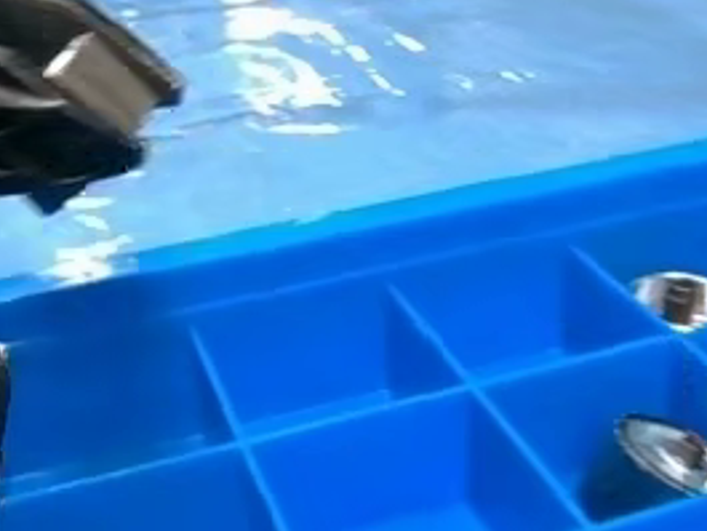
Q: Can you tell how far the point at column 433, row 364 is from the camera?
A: 25.4 centimetres.
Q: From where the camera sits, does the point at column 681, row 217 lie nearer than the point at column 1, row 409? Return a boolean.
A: False
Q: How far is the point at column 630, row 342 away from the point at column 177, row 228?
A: 18.9 centimetres.
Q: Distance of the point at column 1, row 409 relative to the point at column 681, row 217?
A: 23.7 centimetres.
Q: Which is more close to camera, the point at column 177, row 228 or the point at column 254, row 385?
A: The point at column 254, row 385.
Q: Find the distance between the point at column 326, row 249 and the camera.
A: 26.1 centimetres.
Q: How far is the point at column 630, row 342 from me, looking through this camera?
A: 25.1 centimetres.
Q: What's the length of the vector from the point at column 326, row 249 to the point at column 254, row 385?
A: 4.0 centimetres.
